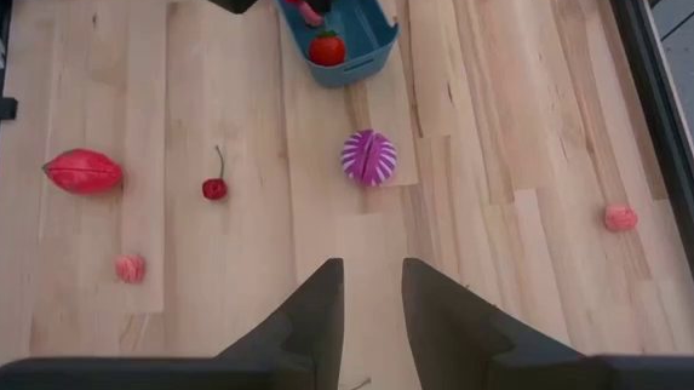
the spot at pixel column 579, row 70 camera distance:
44.4 cm
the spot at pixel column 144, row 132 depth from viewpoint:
44.0 cm
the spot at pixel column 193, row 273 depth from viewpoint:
39.9 cm
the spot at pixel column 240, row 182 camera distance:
42.2 cm
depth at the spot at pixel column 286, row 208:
41.3 cm
